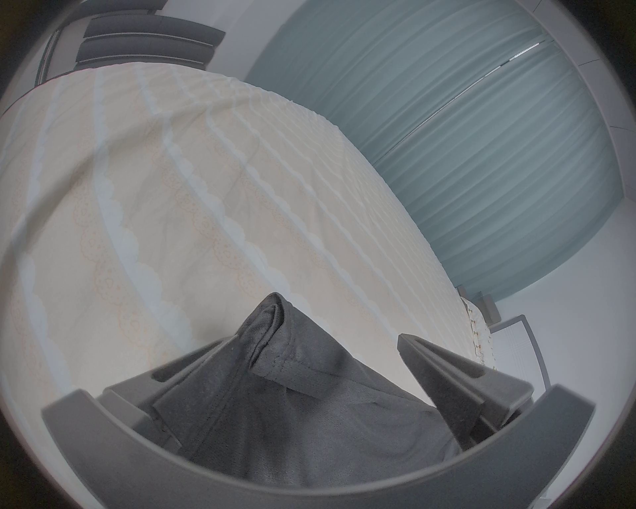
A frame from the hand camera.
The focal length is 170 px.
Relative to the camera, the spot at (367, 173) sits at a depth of 66.7 cm.
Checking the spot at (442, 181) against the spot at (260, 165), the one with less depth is the spot at (260, 165).
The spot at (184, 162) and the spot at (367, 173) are 68.4 cm apart.
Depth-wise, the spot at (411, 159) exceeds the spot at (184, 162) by 94.7 cm.
